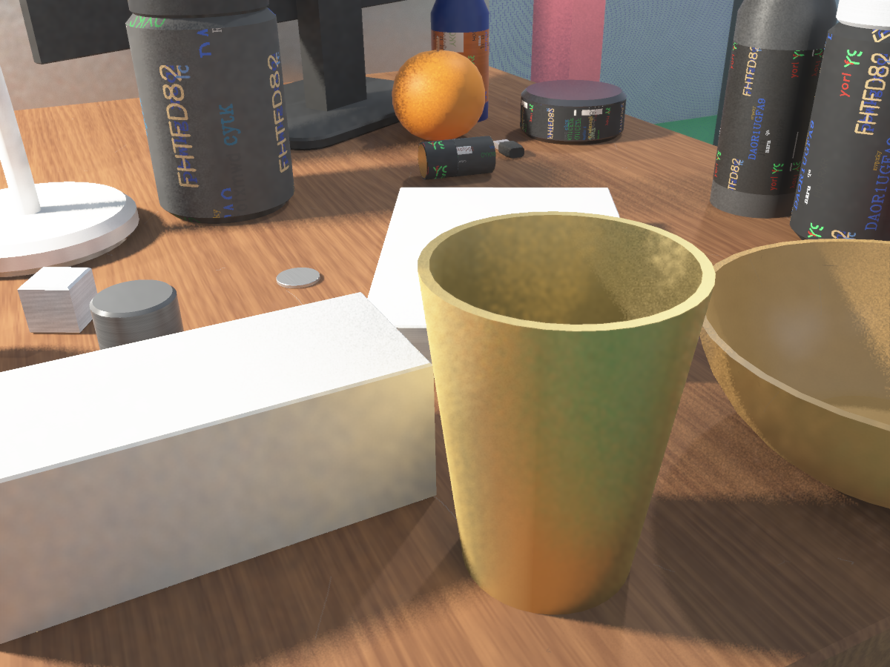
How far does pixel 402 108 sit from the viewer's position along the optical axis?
24.92 inches

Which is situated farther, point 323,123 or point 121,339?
point 323,123

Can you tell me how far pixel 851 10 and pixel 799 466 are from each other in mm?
261

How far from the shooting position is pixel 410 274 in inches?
14.67

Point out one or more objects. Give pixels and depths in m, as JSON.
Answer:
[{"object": "battery", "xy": [456, 157], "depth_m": 0.561}, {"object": "can", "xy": [572, 112], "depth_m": 0.630}]

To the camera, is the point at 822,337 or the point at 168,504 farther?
the point at 822,337

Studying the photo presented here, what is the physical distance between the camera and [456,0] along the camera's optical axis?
2.188 feet

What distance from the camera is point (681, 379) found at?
0.650 feet

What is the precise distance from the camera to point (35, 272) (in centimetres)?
43.8

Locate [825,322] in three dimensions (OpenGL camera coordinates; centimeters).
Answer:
(15.5, 0.5, -33.2)

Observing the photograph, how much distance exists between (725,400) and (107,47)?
0.470m

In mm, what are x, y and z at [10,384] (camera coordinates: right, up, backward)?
(-128, -15, -241)

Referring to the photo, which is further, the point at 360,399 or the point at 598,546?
the point at 360,399

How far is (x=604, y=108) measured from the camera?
0.633m

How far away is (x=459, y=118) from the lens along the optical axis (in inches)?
24.76

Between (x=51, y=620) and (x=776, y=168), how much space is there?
0.437 metres

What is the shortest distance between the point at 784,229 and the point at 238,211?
327 mm

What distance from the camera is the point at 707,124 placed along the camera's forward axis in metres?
4.291
